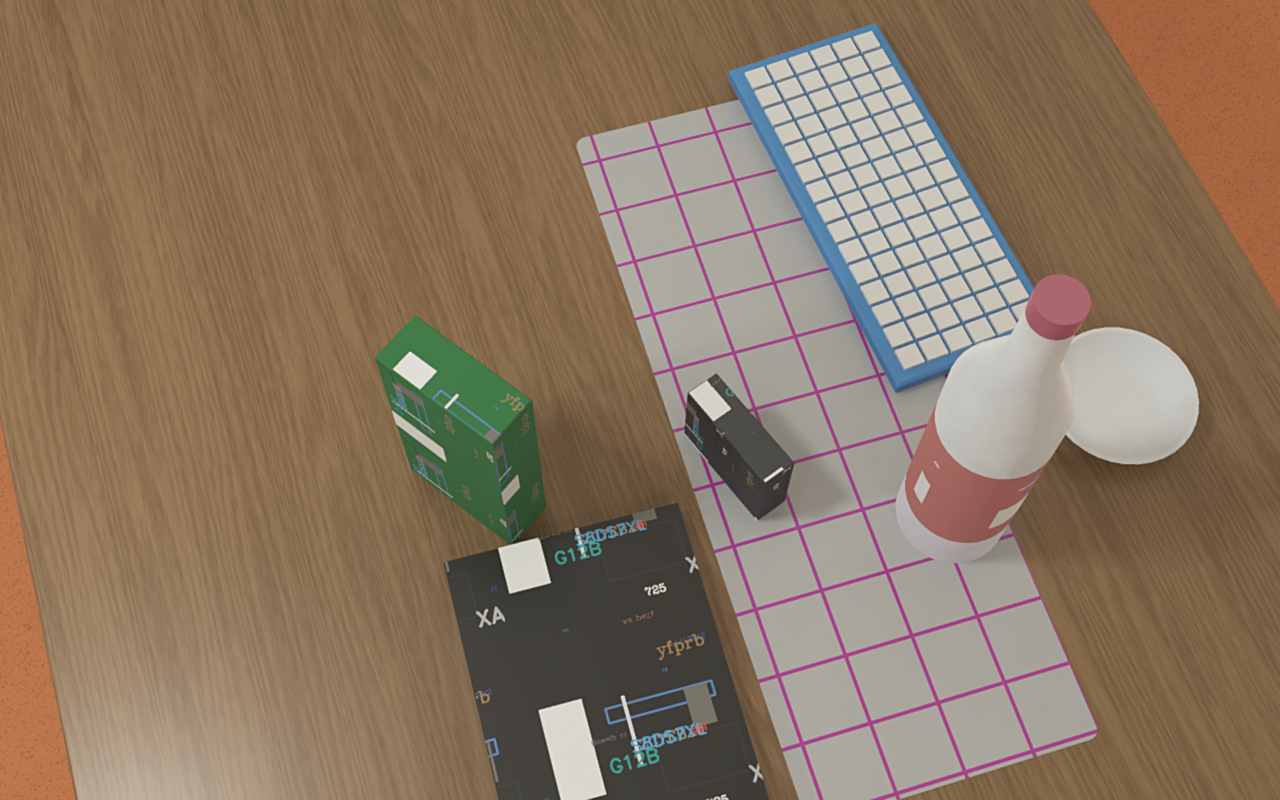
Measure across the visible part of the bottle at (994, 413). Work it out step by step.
True size ≈ 7.3 cm
Edge pixels: (945, 382), (1054, 451)
Apparent size = sqrt((1054 - 945)^2 + (451 - 382)^2) = 129 px
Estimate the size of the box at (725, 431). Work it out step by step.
True size ≈ 9.9 cm
Edge pixels: (691, 391), (783, 500)
Apparent size = sqrt((783 - 691)^2 + (500 - 391)^2) = 143 px
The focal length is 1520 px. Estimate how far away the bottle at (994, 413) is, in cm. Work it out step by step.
Depth = focal length * true size / apparent size = 1520 * 7.3 / 129 = 86.0 cm
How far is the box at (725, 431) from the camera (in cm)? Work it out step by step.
Depth = focal length * true size / apparent size = 1520 * 9.9 / 143 = 105.2 cm
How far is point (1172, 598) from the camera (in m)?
1.03
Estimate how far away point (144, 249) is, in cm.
114.4
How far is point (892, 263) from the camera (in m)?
1.12
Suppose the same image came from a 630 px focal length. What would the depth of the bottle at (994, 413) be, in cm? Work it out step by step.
Depth = focal length * true size / apparent size = 630 * 7.3 / 129 = 35.7 cm
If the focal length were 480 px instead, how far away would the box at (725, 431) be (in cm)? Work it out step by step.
Depth = focal length * true size / apparent size = 480 * 9.9 / 143 = 33.2 cm
